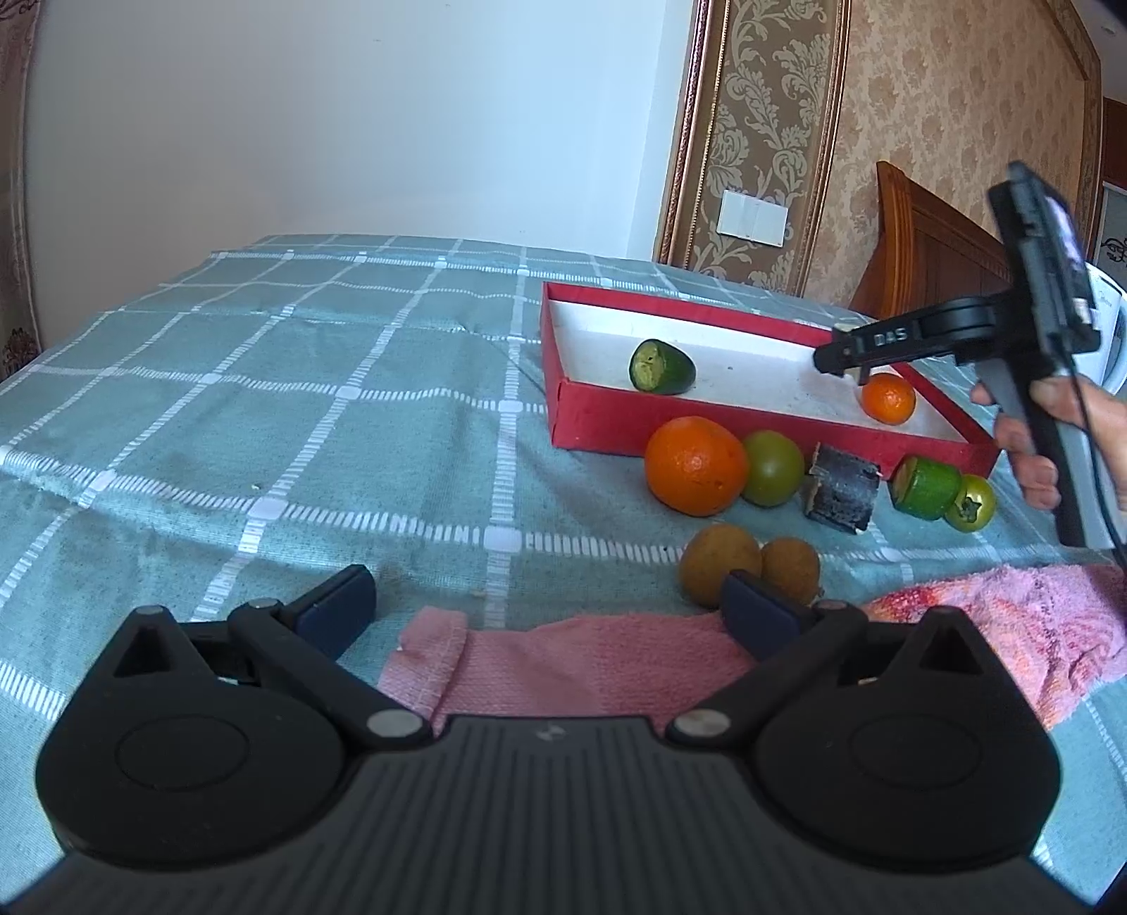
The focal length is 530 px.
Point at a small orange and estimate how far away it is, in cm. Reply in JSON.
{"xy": [694, 462], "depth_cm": 19.6}
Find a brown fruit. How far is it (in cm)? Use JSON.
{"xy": [718, 551], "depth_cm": 15.9}
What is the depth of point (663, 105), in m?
0.798
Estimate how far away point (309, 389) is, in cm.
26.0
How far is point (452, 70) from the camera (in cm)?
70.2
